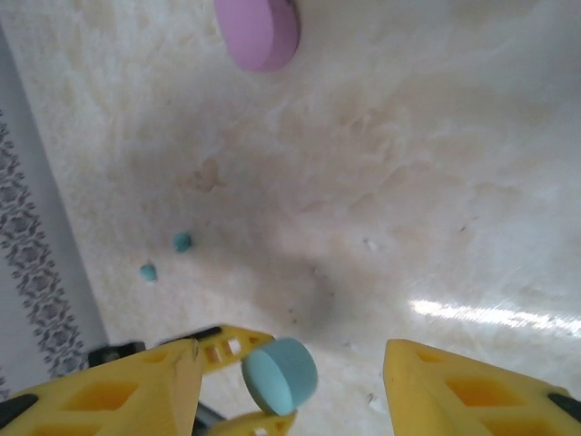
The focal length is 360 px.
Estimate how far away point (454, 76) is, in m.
0.152
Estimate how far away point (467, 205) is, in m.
0.163
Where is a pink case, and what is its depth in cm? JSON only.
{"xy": [260, 31], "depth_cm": 18.8}
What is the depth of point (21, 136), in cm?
68.4
